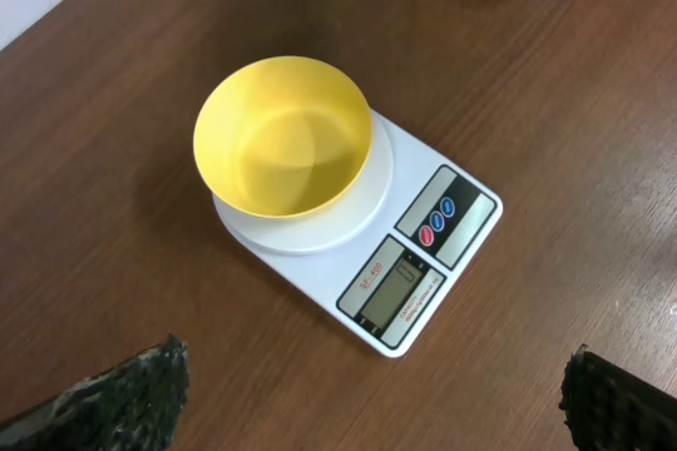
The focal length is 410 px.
Lining my fingers up with the pale yellow bowl near (285, 125) takes a sideways move of eight centimetres left.
Depth-wise, along the approach, the pale yellow bowl near (285, 125) lies in front of the fingers by twenty-five centimetres.
From the end effector fingertips to the white scale near (374, 256) it is twenty-one centimetres.
